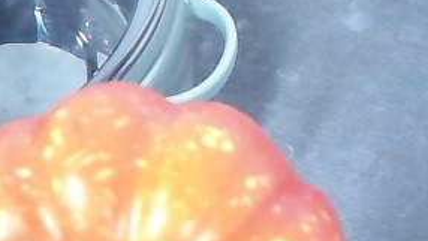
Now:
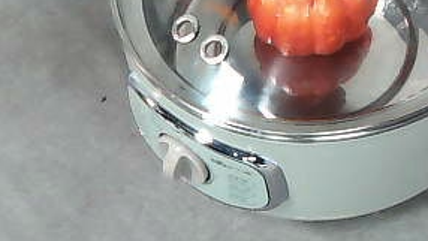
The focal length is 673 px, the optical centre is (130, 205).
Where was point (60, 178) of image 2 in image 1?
out of view
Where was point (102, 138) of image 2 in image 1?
out of view
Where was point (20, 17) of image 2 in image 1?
out of view
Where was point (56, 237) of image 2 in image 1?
out of view
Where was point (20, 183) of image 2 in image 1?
out of view
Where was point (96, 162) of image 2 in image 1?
out of view
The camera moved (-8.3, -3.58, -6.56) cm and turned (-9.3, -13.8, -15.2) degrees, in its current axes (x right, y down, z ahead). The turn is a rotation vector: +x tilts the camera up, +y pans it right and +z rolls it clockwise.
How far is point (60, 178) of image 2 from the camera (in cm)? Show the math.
In image 1: out of view, so can't triangulate
Depth by eye ≈ 52.7 cm
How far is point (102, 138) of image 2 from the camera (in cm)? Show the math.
In image 1: out of view, so can't triangulate
Depth by eye ≈ 53.3 cm
